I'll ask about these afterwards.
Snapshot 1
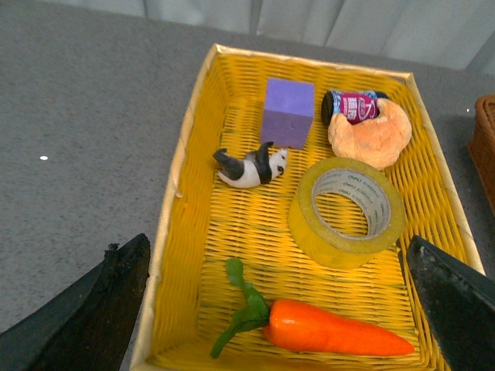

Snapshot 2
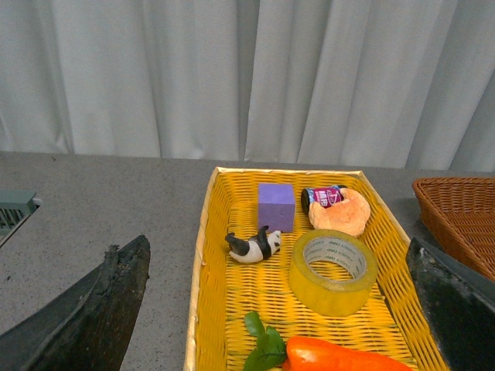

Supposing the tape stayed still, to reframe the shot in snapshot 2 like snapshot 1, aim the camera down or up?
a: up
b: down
b: down
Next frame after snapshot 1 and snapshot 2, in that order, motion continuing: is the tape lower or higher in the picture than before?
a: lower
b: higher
a: lower
